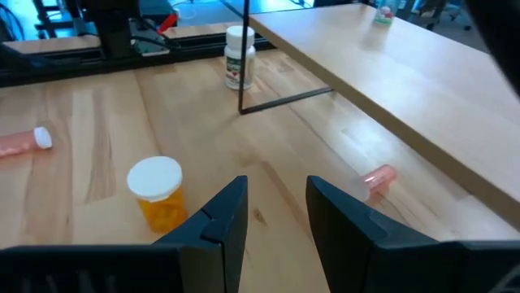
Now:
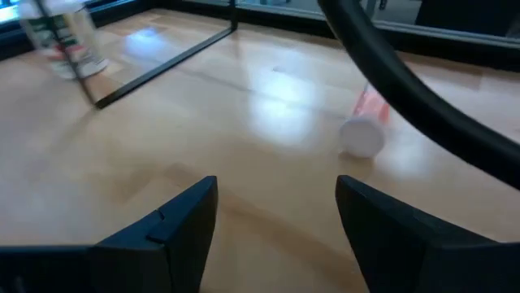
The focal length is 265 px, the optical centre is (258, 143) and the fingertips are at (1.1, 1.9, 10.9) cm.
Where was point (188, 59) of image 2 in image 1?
[297, 101]
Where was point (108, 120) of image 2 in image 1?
[243, 123]
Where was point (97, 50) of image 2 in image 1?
[250, 76]
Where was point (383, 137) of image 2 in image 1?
[368, 195]
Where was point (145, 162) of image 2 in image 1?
[254, 154]
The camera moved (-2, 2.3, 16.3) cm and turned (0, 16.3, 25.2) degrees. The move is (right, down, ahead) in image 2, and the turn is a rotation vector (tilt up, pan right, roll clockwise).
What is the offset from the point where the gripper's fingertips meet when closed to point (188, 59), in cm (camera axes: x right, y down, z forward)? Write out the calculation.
In image 1: (297, 101)
Lens distortion: small
Corrected for the turn = (297, 101) rotated by (0, -16.3, -25.2) degrees = (202, 104)
Shift in y = 104 - 59 = 45 px
Pixels from centre = 104 - 143 = -39 px
Depth = (focal length * move down - pixels from centre * move ahead) / shift = (265 * 2.3 - (-39) * 16.3) / 45 = (609.5 - (-635.7)) / 45 = 1245.2 / 45 = 27.7 cm
Right of the camera = (x - centre x) * depth / focal length = (188 - 258) * 27.7 / 265 = -7.3 cm
Down from the camera = (y - centre y) * depth / focal length = (59 - 143) * 27.7 / 265 = -8.8 cm
Offset = (right, down, depth) - fingertips = (-7.3, -8.8, 27.7) - (1.1, 1.9, 10.9) = (-8.4, -10.7, 16.8) cm
If I closed now, would that point be between the fingertips? no
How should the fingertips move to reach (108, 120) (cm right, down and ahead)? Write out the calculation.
In image 1: (243, 123)
Lens distortion: small
Corrected for the turn = (243, 123) rotated by (0, -16.3, -25.2) degrees = (159, 148)
Shift in x = 159 - 108 = 51 px
Pixels from centre = 159 - 258 = -99 px
Depth = (focal length * move right - pixels from centre * move ahead) / shift = (265 * (-2) - (-99) * 16.3) / 51 = (-530 - (-1613.7)) / 51 = 1083.7 / 51 = 21.2 cm
Right of the camera = (x - centre x) * depth / focal length = (108 - 258) * 21.2 / 265 = -12.0 cm
Down from the camera = (y - centre y) * depth / focal length = (120 - 143) * 21.2 / 265 = -1.8 cm
Offset = (right, down, depth) - fingertips = (-12.0, -1.8, 21.2) - (1.1, 1.9, 10.9) = (-13.1, -3.7, 10.3) cm
If I closed now, would that point be between the fingertips? no
